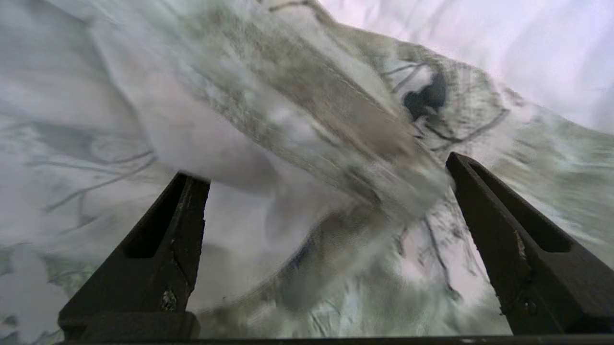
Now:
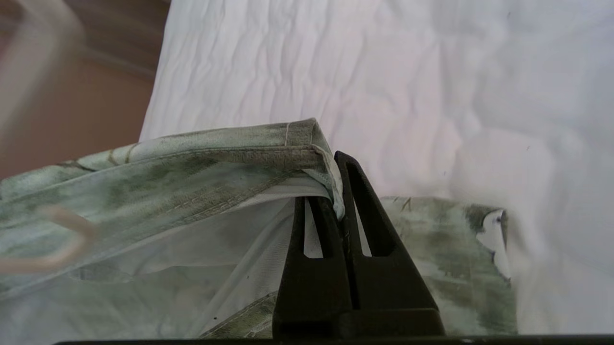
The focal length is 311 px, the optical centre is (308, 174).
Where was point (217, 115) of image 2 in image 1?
out of view
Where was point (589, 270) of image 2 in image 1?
out of view
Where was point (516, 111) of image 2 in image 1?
out of view
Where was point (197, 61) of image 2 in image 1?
out of view
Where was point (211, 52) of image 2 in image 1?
out of view
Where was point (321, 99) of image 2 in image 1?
out of view
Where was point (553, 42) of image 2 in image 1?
out of view
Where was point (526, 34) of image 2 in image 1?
out of view
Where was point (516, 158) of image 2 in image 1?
out of view
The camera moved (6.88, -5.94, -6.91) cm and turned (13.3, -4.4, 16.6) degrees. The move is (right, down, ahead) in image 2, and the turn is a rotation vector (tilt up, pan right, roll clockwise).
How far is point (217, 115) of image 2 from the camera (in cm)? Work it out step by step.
In image 1: out of view, so can't triangulate
Estimated depth: about 50.8 cm
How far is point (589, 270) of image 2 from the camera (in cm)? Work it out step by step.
In image 1: out of view, so can't triangulate
Estimated depth: about 15.1 cm
